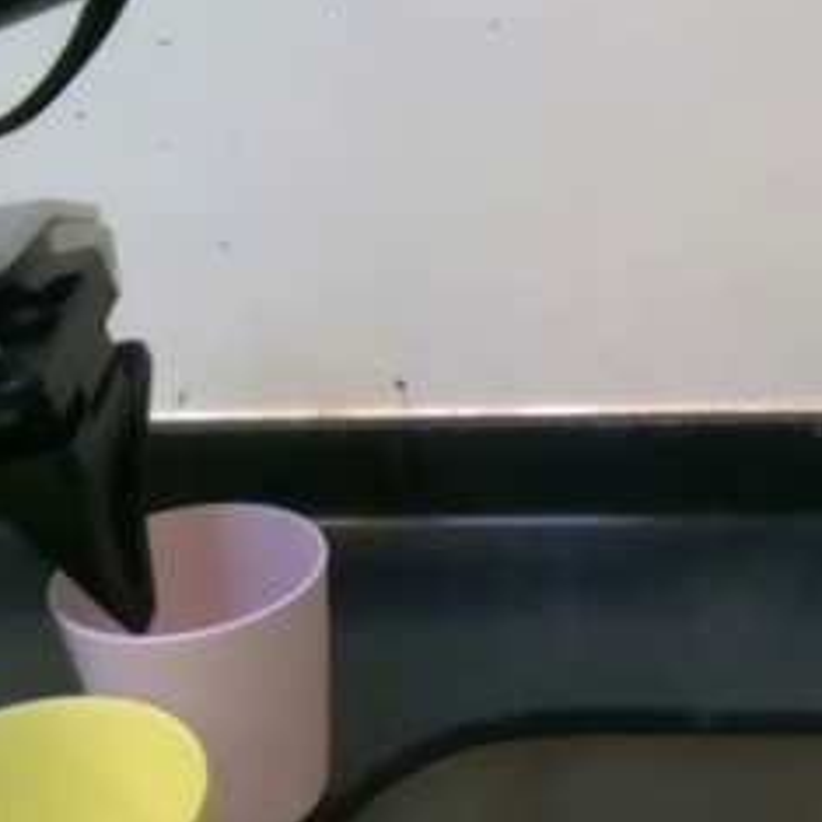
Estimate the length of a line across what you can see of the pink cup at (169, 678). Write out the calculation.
Actual span ≈ 6.6 cm
Edge pixels: (78, 678), (327, 678)
Span in pixels = 327 - 78 = 249 px
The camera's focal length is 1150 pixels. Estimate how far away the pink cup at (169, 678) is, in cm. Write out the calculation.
Depth = focal length * actual span / span in pixels = 1150 * 6.6 / 249 = 30.5 cm
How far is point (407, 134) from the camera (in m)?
0.450
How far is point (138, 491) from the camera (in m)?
0.307
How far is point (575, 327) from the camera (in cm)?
48.0
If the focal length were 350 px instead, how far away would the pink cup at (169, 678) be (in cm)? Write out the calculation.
Depth = focal length * actual span / span in pixels = 350 * 6.6 / 249 = 9.3 cm
